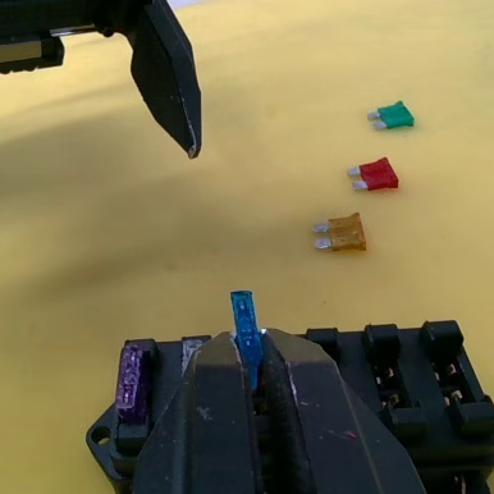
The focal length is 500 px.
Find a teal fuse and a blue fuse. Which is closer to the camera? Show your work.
Teal fuse: at (396, 115), depth ≈ 24.4 cm
Blue fuse: at (247, 333), depth ≈ 11.2 cm
Depths: 11.2 < 24.4
Closer to the camera: blue fuse
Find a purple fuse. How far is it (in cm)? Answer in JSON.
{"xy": [131, 396], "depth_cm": 11.9}
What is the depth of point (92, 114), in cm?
28.3
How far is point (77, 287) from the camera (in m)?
0.193
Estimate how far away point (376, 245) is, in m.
0.193
